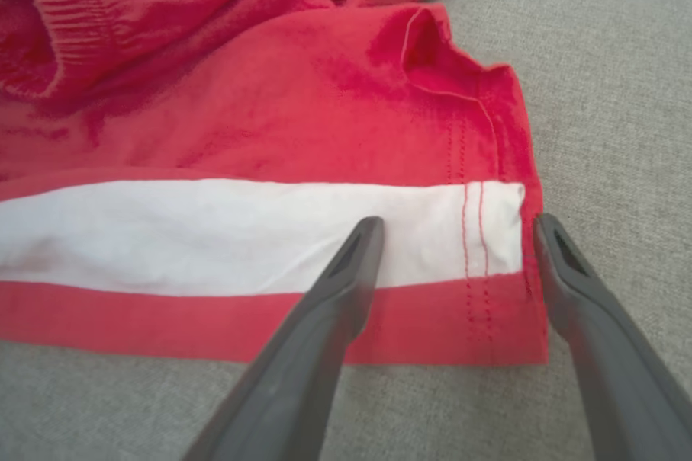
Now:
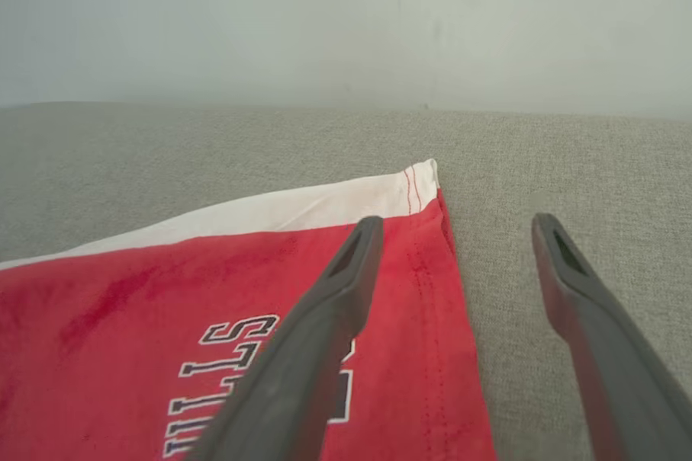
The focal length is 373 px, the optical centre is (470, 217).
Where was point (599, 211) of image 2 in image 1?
out of view
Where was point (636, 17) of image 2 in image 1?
out of view
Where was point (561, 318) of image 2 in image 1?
on the gripper
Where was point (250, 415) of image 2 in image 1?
on the gripper
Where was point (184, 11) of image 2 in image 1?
out of view
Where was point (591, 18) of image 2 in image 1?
out of view
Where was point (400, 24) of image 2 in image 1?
out of view
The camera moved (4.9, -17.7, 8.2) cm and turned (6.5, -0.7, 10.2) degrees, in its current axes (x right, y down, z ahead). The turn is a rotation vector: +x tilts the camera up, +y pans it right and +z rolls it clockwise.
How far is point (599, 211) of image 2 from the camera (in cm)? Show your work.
Match in image 1: out of view, so can't triangulate
Estimated depth ≈ 18.5 cm
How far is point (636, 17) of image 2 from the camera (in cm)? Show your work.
Match in image 1: out of view, so can't triangulate
Estimated depth ≈ 31.5 cm
